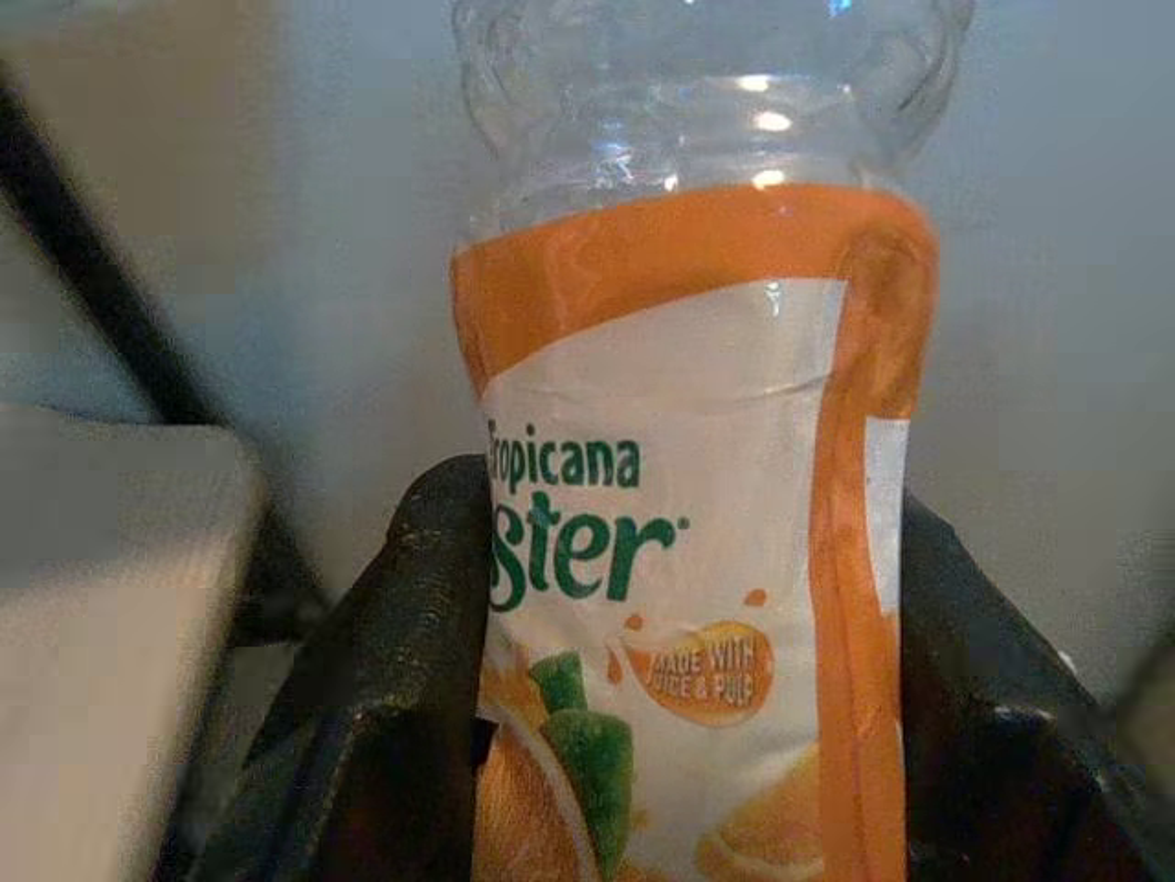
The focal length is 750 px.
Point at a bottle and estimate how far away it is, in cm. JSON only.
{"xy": [694, 276], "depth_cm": 6.2}
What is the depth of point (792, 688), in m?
0.06
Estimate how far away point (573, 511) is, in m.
0.07
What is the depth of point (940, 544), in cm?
7.3
